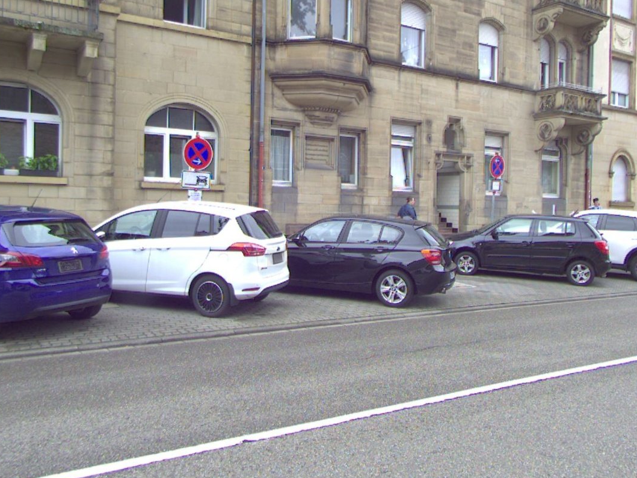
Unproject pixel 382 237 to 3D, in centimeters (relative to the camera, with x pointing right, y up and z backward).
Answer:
(122, 4, -1155)

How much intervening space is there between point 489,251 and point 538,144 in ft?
30.3

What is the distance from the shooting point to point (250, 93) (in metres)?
15.3

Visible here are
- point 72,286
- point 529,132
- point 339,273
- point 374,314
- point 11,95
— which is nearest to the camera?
point 72,286

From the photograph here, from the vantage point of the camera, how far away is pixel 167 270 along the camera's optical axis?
8.53 metres

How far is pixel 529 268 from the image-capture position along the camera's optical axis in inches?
608

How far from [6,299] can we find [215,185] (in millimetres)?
8806

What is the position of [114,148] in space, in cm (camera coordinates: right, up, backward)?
(-471, 199, -1327)

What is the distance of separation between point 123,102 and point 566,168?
56.7 feet

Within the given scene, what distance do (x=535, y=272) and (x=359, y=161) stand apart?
227 inches

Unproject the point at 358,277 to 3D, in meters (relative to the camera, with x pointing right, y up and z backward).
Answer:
(0.66, -0.63, -10.21)

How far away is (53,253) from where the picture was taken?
264 inches

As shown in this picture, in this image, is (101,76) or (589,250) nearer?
(101,76)

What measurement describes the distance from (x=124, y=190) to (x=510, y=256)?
9.12 metres

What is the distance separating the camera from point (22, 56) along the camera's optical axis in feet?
37.6

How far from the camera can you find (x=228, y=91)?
14878mm

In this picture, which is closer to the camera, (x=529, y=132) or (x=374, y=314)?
(x=374, y=314)

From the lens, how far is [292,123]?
16.2 metres

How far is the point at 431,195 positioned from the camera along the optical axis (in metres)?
21.3

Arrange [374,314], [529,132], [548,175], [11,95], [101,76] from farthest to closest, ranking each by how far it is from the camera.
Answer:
[548,175], [529,132], [11,95], [101,76], [374,314]

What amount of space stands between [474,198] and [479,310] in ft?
37.0

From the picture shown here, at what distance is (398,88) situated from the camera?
18200 mm
